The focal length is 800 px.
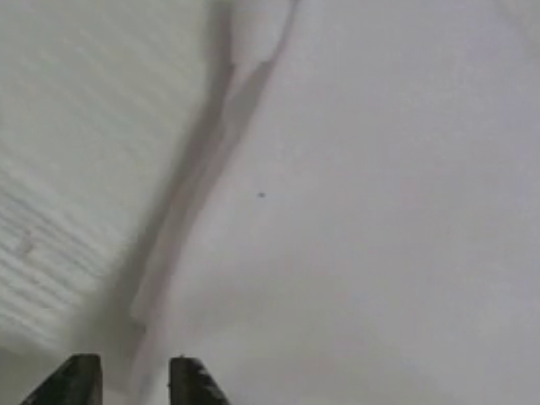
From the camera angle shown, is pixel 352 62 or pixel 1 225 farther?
pixel 352 62

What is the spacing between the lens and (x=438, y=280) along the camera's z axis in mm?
253

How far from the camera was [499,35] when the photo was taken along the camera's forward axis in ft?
0.915

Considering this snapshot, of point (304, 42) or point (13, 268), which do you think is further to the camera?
point (304, 42)

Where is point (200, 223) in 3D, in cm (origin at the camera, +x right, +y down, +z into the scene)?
(-1.6, 0.5, 18.7)

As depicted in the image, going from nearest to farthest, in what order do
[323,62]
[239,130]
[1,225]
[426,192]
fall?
[1,225], [239,130], [323,62], [426,192]

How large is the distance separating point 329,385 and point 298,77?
0.081m

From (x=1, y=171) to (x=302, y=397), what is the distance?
10.1 centimetres

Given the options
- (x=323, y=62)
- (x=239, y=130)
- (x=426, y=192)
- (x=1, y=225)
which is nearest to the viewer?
(x=1, y=225)

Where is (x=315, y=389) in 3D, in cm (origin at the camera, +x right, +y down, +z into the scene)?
(1.2, 5.0, 21.2)

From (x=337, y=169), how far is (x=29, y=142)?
9.2cm

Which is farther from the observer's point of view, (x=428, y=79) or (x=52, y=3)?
(x=428, y=79)

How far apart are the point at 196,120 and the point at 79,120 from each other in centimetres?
3.1

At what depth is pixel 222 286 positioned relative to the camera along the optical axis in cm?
19.0

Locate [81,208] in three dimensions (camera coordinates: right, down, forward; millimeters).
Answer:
(-39, 1, 164)

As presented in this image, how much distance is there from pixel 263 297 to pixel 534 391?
143 mm

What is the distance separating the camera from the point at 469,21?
266 millimetres

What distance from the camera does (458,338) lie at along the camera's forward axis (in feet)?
0.856

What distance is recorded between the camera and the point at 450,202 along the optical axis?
259mm

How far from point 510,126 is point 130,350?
0.167 metres

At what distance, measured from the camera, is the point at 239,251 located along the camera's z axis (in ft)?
0.639

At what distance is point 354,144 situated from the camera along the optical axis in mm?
226

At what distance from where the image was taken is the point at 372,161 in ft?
0.760
